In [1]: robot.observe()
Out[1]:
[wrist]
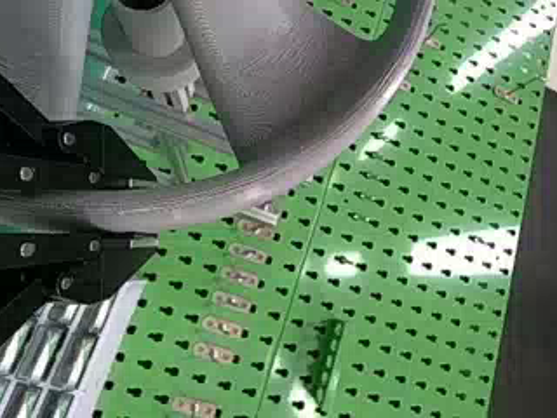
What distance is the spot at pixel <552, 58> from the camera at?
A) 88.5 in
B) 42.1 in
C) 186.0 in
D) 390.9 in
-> B
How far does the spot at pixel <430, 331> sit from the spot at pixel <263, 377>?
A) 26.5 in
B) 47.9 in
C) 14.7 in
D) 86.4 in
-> C
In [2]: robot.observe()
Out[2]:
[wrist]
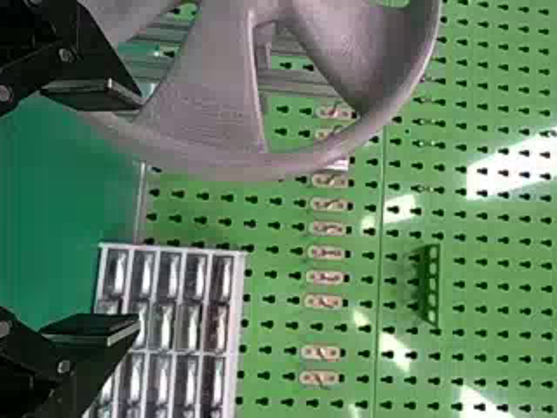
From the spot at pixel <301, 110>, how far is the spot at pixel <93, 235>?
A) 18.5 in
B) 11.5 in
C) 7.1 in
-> A
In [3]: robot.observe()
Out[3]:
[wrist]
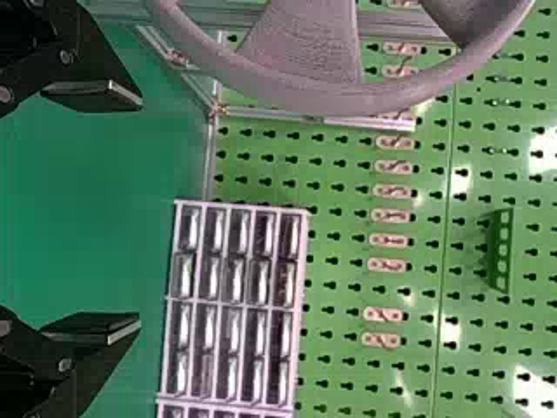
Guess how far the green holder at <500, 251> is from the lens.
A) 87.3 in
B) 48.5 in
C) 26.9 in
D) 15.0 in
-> C
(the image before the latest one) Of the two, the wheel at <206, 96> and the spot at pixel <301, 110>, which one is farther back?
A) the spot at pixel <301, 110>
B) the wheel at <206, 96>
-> A
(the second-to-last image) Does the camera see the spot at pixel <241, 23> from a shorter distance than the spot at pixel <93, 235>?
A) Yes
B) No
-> A
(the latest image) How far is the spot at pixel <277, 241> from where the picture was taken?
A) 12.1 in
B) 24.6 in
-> B
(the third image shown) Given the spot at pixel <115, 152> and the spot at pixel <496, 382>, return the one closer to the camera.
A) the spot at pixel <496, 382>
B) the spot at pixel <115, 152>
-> B
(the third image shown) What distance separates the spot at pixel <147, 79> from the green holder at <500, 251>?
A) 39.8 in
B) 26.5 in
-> B
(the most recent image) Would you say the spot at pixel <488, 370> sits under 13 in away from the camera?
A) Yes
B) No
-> B
